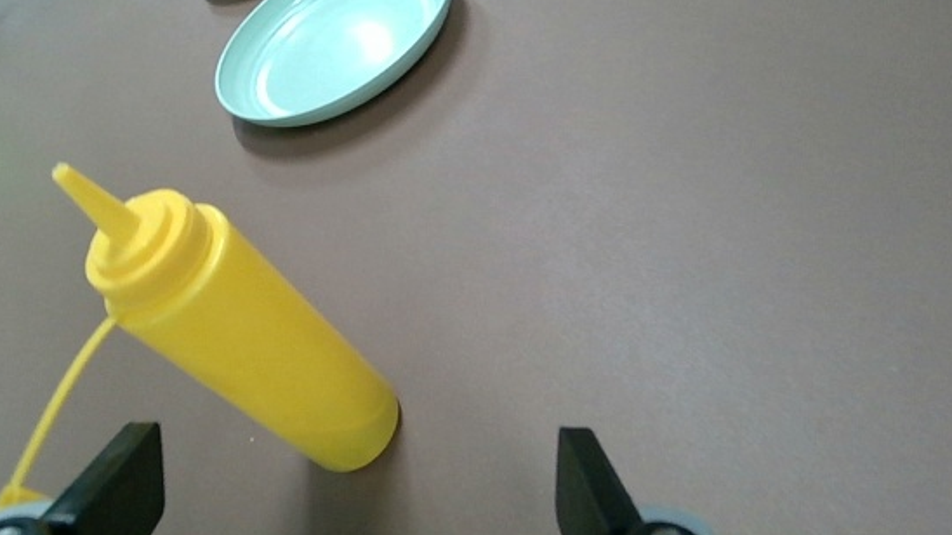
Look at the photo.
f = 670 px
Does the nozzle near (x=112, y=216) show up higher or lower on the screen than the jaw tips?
The nozzle near (x=112, y=216) is higher in the shot.
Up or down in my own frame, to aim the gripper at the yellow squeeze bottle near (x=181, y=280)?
It's up.
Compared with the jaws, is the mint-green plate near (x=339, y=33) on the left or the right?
Looks like left.
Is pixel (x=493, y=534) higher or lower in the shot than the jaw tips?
In the shot, pixel (x=493, y=534) appears lower than the jaw tips.
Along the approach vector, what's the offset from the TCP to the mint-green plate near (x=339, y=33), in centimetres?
Around 37.6 centimetres forward.
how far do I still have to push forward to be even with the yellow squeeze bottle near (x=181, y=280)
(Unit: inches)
Estimated 1.6 inches.
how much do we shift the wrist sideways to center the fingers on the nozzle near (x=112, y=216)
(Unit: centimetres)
It comes to 7.7 centimetres to the left.
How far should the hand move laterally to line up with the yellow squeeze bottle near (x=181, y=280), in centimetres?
5.7 centimetres to the left, approximately.
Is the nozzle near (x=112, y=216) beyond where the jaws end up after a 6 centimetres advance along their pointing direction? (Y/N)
N
